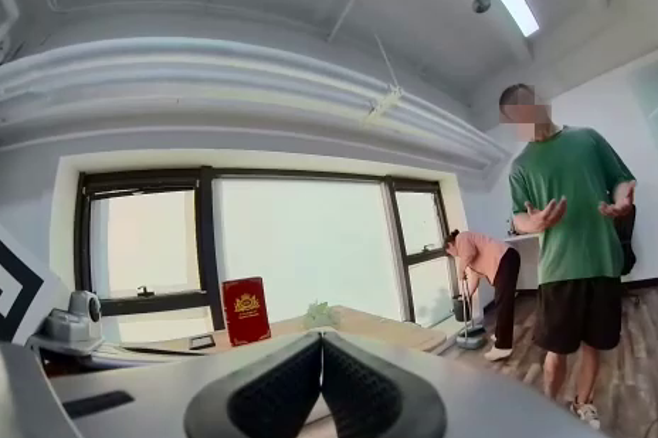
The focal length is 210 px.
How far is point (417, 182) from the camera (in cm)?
238.0
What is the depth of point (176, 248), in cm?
127.9
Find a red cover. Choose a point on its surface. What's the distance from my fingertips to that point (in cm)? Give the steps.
Where the fingertips would meet: pixel (307, 325), depth ≈ 10.7 cm
Red cover: pixel (244, 311), depth ≈ 83.8 cm
Ahead = object depth - fingertip depth = 83.8 - 10.7 = 73.1 cm
Right of the fingertips ≈ -31.3 cm
Down from the fingertips ≈ 30.9 cm
Total distance = sqrt(ahead^2 + right^2 + down^2) = sqrt(73.1^2 + (-31.3)^2 + 30.9^2) = 85.3 cm
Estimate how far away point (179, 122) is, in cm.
112.5
